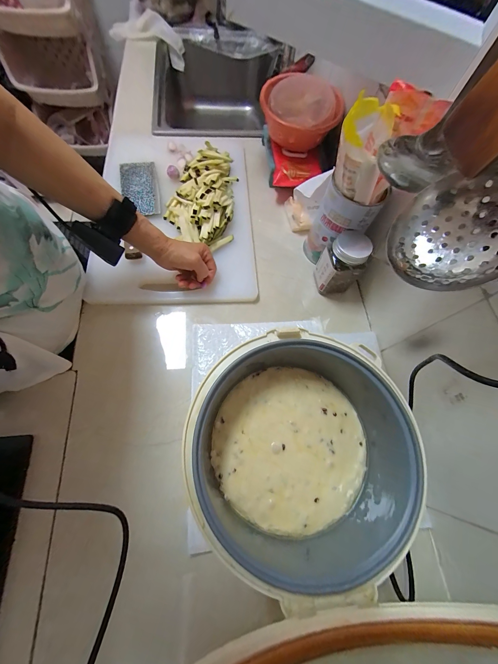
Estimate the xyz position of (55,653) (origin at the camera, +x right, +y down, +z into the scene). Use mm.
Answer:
(-239, 398, 281)

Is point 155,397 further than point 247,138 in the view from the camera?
No

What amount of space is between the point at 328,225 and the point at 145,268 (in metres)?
0.357

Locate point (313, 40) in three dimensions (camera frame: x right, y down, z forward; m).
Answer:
(0.117, -0.534, 0.465)

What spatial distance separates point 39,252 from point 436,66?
0.666 meters

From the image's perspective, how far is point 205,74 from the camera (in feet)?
3.294

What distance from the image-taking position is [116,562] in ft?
1.059

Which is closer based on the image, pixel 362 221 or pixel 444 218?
pixel 444 218

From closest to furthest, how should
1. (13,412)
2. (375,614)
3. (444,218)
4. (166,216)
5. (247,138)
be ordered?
1. (375,614)
2. (444,218)
3. (13,412)
4. (166,216)
5. (247,138)

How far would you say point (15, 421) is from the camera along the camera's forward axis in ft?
1.173

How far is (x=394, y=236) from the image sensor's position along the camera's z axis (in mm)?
270

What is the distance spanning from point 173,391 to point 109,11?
1.577 meters

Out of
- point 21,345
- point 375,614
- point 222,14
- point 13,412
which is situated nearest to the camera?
point 375,614

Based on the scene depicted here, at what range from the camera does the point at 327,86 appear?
0.559 m

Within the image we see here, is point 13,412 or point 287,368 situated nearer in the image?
point 287,368

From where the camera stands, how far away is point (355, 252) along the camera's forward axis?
1.376 ft

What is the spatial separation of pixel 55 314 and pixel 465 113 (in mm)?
535

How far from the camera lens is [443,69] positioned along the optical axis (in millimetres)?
396

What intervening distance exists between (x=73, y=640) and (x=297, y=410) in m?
0.402

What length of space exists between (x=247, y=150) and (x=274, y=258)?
0.380 meters

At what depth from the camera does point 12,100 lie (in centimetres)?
25.4

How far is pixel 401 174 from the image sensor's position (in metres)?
0.307

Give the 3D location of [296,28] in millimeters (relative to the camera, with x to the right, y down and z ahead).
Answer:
(87, -567, 474)
